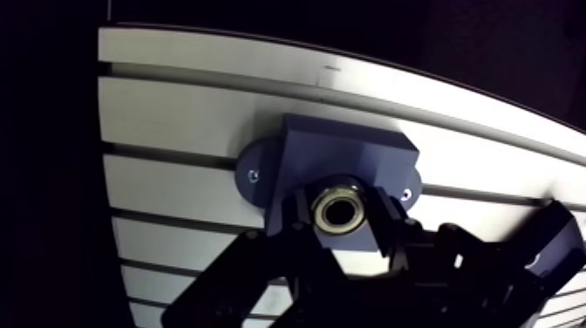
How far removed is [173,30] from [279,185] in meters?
0.10

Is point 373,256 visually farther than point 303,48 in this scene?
Yes

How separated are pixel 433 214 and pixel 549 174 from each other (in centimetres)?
12.3

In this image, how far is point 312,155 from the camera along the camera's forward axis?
0.17m

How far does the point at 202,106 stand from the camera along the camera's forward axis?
18.0cm

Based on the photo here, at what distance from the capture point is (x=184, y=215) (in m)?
0.21

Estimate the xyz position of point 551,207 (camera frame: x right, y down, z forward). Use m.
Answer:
(0.248, 0.036, 0.230)

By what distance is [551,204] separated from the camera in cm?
23.2

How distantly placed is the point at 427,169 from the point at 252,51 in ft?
0.45

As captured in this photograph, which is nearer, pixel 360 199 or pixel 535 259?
pixel 360 199

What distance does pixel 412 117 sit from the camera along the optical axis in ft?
0.64

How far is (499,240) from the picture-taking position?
25.2cm

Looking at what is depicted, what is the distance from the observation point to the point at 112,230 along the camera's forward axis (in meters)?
0.22

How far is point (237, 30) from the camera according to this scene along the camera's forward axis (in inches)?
6.38

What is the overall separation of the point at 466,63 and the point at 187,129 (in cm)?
17.1

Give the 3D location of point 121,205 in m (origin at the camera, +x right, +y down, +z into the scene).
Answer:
(-0.108, 0.026, 0.209)

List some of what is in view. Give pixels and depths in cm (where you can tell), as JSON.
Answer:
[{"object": "housing", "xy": [349, 157], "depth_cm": 17.3}, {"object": "single silver ring-shaped bearing", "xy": [340, 213]}, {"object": "slotted aluminium table", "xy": [174, 113], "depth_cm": 18.0}]

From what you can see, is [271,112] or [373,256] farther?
[373,256]
